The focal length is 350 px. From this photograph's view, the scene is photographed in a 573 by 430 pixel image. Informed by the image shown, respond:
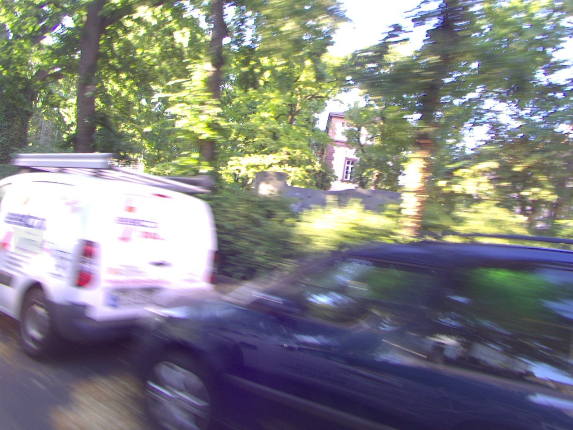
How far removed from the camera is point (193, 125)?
336 inches

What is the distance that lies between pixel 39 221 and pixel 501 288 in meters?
4.06

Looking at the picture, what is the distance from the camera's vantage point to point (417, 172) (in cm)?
665

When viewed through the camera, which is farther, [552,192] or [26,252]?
[552,192]

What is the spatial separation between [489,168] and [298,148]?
12.2m

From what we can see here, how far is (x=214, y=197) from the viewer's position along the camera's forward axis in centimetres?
747

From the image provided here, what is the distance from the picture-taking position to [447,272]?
1.79 meters

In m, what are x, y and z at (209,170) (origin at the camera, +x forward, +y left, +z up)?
(8.34, 1.78, 1.00)

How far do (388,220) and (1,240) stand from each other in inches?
251

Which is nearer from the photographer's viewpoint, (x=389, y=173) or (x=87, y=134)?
(x=87, y=134)

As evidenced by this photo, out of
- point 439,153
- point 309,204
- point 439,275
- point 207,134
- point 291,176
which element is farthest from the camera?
point 291,176

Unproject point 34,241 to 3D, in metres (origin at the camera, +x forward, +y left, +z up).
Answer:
(3.61, 2.52, -0.25)

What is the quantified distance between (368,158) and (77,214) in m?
20.1

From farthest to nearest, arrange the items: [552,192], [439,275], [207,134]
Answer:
[552,192] → [207,134] → [439,275]

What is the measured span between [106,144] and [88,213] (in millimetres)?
9224

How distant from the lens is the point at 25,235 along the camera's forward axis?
3.72 m

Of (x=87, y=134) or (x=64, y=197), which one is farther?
(x=87, y=134)

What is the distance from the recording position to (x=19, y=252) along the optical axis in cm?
367

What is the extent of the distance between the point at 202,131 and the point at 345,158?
3259 centimetres

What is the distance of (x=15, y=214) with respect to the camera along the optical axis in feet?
13.1

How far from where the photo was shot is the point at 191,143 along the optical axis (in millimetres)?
8351

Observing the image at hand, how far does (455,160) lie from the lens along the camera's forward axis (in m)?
12.4

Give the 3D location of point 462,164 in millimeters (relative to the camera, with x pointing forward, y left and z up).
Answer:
(11939, -6044, 1672)
